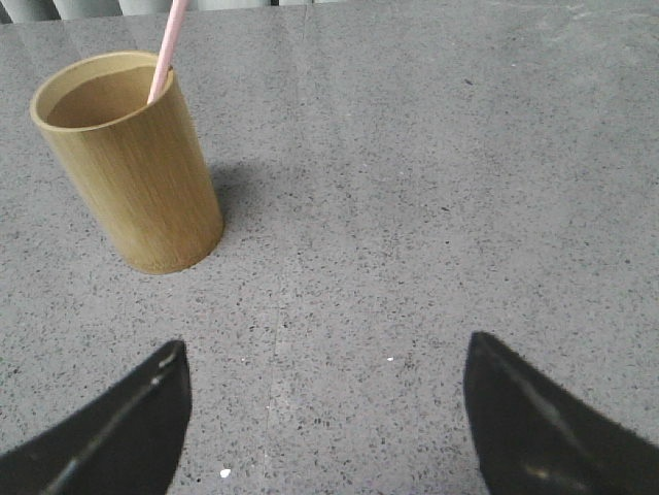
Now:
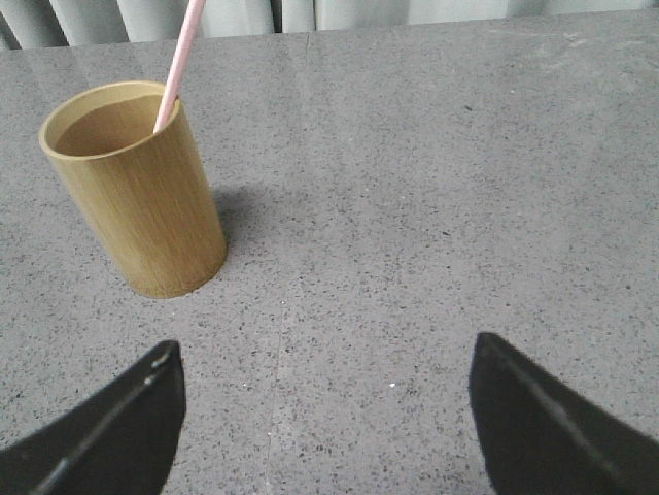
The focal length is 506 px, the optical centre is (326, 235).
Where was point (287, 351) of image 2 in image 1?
[285, 326]
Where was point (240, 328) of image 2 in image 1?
[237, 303]
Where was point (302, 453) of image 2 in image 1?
[300, 426]
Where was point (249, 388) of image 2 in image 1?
[247, 362]
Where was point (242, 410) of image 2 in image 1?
[240, 385]
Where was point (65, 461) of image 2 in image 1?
on the gripper
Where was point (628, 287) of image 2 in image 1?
[628, 261]
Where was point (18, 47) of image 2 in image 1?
[9, 22]
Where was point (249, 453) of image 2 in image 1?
[248, 426]
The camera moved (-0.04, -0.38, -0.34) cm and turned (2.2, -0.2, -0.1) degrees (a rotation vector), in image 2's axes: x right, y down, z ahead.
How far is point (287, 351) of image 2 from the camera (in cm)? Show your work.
In image 1: (285, 326)
Lens distortion: small
With the camera's turn undone = (285, 326) rotated by (-2.2, 0.2, 0.1) degrees = (286, 346)
Shift in y = 346 − 351 = -5 px, too small to triangulate
Depth by eye ≈ 32.7 cm
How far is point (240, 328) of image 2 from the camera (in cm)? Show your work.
In image 1: (237, 303)
Lens distortion: small
With the camera's turn undone = (237, 303) rotated by (-2.2, 0.2, 0.1) degrees = (238, 323)
Shift in y = 323 − 328 = -5 px, too small to triangulate
Depth by eye ≈ 34.2 cm
